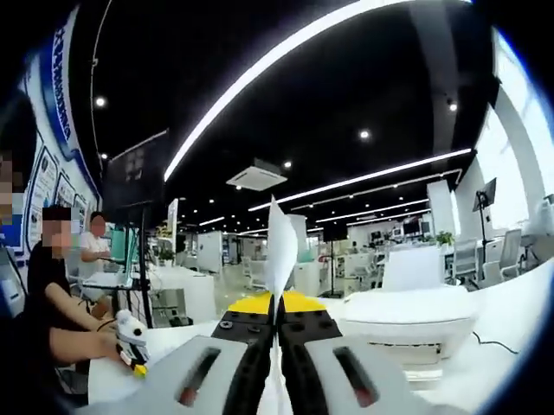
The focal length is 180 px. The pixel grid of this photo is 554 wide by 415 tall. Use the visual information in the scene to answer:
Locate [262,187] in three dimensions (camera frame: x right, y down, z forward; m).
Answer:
(-0.301, -0.508, 4.014)

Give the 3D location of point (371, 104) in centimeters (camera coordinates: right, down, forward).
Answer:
(134.3, -149.3, 198.8)

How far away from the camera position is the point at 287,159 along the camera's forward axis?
11.543ft

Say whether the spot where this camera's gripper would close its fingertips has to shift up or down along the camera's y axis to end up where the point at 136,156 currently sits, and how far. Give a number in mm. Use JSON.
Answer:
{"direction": "up", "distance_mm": 337}

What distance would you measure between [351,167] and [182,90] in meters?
3.58

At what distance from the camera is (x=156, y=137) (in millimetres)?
690

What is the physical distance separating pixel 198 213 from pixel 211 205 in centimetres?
48.0

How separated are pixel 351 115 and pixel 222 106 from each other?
71.32 inches

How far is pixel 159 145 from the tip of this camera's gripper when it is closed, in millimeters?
860

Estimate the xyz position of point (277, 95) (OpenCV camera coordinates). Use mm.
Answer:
(14, -1462, 1994)

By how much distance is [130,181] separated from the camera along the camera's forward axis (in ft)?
2.31

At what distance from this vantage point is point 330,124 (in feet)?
8.25

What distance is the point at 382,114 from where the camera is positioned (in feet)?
7.02

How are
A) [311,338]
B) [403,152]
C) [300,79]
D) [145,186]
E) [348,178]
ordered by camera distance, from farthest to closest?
[348,178]
[403,152]
[300,79]
[145,186]
[311,338]

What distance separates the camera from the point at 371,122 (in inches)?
92.75

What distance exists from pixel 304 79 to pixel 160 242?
3.58 meters

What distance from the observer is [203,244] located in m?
2.85

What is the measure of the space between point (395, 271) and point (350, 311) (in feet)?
0.91

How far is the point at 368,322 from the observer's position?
0.31m

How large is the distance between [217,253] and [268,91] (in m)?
2.32

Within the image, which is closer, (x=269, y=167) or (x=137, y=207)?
(x=137, y=207)

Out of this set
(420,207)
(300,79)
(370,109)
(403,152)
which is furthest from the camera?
(420,207)

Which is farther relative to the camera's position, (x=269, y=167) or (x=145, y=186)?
(x=269, y=167)

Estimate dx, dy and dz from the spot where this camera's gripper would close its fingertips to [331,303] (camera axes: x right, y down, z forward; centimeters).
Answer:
(30.0, 47.1, 76.2)

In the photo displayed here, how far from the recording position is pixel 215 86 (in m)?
1.79

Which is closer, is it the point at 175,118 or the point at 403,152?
the point at 175,118

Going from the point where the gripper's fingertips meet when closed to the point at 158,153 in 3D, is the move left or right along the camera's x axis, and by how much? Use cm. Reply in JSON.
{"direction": "left", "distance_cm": 54.8}
